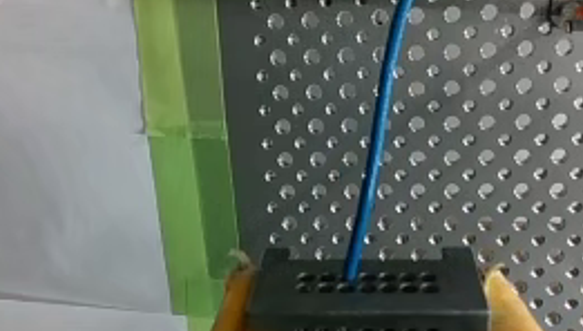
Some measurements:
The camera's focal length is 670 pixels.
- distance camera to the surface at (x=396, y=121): 388mm.
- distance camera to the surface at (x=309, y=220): 412mm.
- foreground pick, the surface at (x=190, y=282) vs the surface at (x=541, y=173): The surface at (x=541, y=173).
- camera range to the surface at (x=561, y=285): 386mm.
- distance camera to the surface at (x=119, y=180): 437mm.
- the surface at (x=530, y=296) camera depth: 392mm.
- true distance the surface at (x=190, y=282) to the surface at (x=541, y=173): 230mm.
